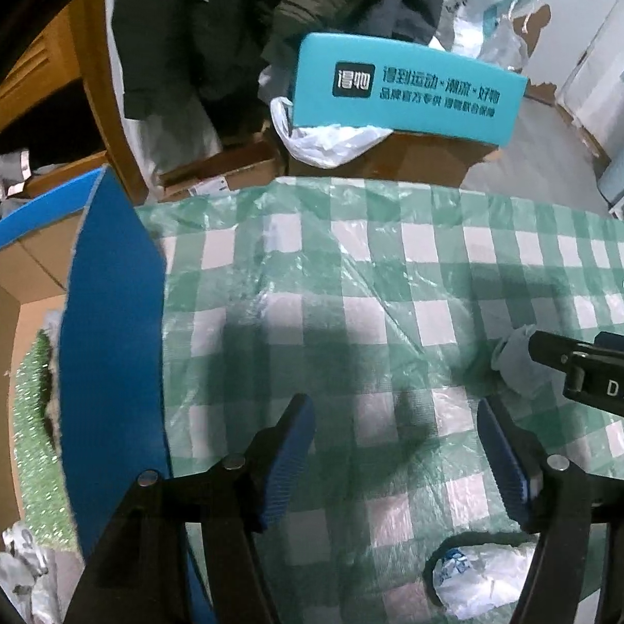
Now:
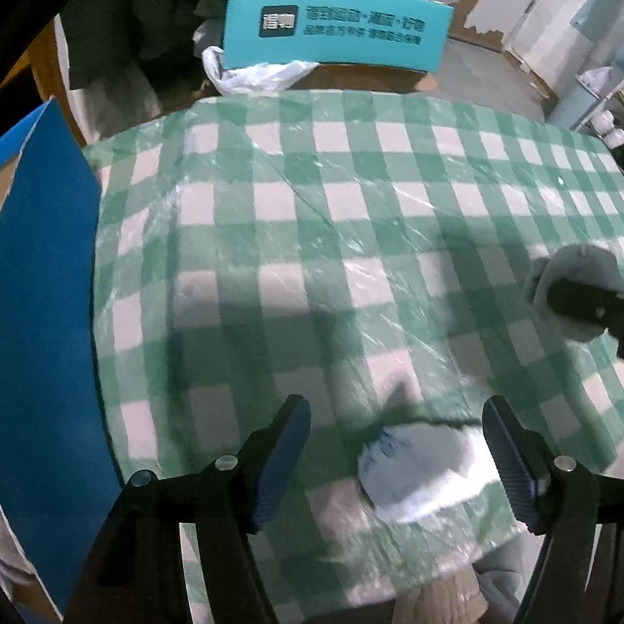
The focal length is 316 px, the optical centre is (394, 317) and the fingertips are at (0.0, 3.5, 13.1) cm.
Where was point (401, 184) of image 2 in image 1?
[486, 302]
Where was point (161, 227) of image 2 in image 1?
[243, 337]
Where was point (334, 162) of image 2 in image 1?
[424, 276]
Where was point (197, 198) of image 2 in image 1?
[284, 311]
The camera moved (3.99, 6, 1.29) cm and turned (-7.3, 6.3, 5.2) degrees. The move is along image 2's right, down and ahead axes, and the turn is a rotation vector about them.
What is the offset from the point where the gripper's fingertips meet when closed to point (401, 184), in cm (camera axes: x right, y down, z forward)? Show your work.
Same point in image 1: (486, 302)
Lens distortion: too large to triangulate
Depth by eye ≈ 24.9 cm
Right of the camera ≈ 0.5 cm
Down from the camera ≈ -11.2 cm
From the fingertips = (right, down, depth) − fingertips = (0.5, -11.2, 24.9) − (0.0, 3.5, 13.1) = (0.5, -14.7, 11.8) cm
Is that point where the fingertips would close? no
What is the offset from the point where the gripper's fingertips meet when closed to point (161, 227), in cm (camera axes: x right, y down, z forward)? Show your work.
Same point in image 1: (243, 337)
Lens distortion: too large to triangulate
Depth by eye ≈ 16.3 cm
Right of the camera ≈ -15.7 cm
Down from the camera ≈ -6.0 cm
From the fingertips = (right, down, depth) − fingertips = (-15.7, -6.0, 16.3) − (0.0, 3.5, 13.1) = (-15.7, -9.5, 3.2) cm
Is that point where the fingertips would close? no
